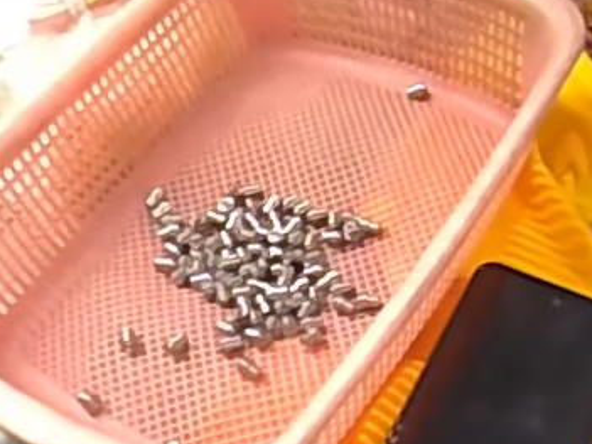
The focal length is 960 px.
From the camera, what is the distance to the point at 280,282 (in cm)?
45.4

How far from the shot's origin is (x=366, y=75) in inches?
20.71

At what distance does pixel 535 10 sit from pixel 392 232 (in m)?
0.123

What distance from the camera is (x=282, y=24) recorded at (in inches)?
21.75

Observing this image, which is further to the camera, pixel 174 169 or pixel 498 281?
pixel 174 169

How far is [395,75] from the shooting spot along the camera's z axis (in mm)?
520

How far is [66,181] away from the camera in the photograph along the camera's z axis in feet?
1.591

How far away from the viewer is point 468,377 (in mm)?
390

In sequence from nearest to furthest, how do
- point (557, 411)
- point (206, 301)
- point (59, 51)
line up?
1. point (557, 411)
2. point (206, 301)
3. point (59, 51)

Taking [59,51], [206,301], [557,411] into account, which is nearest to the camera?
[557,411]

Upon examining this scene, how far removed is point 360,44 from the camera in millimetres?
539

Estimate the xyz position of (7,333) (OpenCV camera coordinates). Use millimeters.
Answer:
(-133, 53, 463)

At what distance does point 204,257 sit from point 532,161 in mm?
167

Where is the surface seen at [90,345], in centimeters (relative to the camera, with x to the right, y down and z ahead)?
(-9.2, 5.6, 44.6)

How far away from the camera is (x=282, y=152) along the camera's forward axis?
511 mm

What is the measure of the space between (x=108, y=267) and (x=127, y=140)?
0.070 m

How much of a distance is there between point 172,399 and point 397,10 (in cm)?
23.2

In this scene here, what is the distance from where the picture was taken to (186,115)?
0.530m

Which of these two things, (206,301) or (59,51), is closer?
(206,301)

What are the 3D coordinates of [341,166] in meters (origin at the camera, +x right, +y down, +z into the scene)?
(0.024, -0.028, 0.498)

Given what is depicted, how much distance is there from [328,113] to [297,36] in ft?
0.206

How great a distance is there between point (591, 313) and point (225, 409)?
16.1cm

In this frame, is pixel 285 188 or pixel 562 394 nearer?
pixel 562 394
